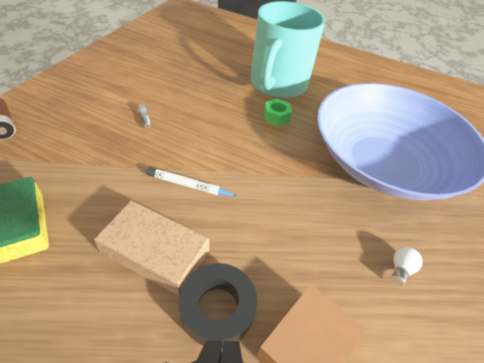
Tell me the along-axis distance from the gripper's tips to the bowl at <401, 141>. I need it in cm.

About 27.7 centimeters.

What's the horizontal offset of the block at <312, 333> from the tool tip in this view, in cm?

Right by 5.9 centimeters.

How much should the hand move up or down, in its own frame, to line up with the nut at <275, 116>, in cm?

Up by 15.8 centimeters.

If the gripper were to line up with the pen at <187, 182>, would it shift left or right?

Left.

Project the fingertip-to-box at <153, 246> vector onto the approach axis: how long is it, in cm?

About 12.2 centimeters.

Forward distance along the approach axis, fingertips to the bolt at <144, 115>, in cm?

About 25.5 centimeters.

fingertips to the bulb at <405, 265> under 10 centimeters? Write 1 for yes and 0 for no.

0

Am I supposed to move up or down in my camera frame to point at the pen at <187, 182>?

Up.

